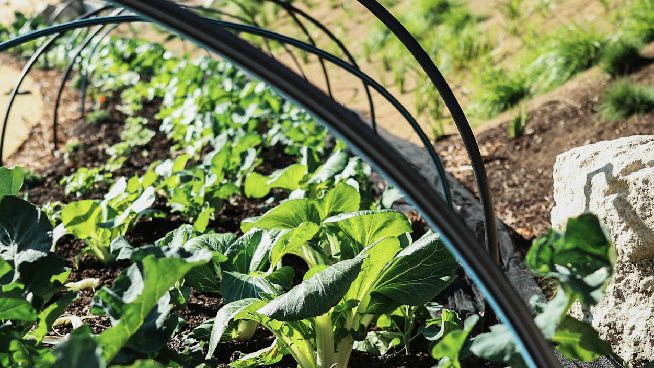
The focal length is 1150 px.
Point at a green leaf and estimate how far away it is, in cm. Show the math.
Location: (137, 301)
Endpoints: (103, 351), (169, 257)
Apparent size = √((169 - 103)² + (351 - 257)²) = 115 px
True size ≈ 18.1 cm
Distance from the camera = focal length × true size / apparent size = 1150 × 18.1 / 115 = 181.0 cm
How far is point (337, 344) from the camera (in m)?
2.318
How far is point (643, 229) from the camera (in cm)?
236.4
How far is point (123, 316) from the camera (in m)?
1.819
